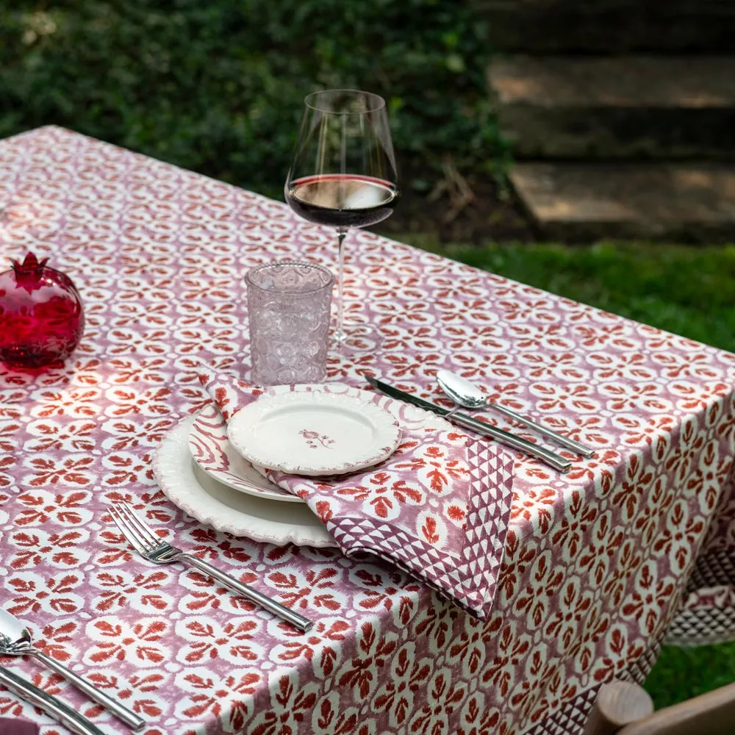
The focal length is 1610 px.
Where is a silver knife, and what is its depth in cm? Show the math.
Location: (477, 425)
Edges: (364, 375), (571, 465)
Size in the image = √((571 − 364)² + (465 − 375)²) = 226 px
Actual size ≈ 19.4 cm
Distance from the camera = focal length × actual size / size in the image = 1610 × 19.4 / 226 = 138.2 cm
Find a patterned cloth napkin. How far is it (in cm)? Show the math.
Location: (411, 504)
Edges: (199, 381), (501, 550)
Size in the image = √((501 − 199)² + (550 − 381)²) = 346 px
Actual size ≈ 26.3 cm
Distance from the camera = focal length × actual size / size in the image = 1610 × 26.3 / 346 = 122.4 cm
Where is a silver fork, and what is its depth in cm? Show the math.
Location: (174, 555)
Edges: (109, 514), (309, 628)
Size in the image = √((309 − 109)² + (628 − 514)²) = 230 px
Actual size ≈ 17.5 cm
Distance from the camera = focal length × actual size / size in the image = 1610 × 17.5 / 230 = 122.5 cm
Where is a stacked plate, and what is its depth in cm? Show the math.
Location: (281, 445)
Edges: (164, 492), (442, 419)
Size in the image = √((442 − 164)² + (492 − 419)²) = 287 px
Actual size ≈ 22.9 cm
Distance from the camera = focal length × actual size / size in the image = 1610 × 22.9 / 287 = 128.5 cm
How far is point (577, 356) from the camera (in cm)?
153.9
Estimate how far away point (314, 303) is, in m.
1.416
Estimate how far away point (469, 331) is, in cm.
159.1
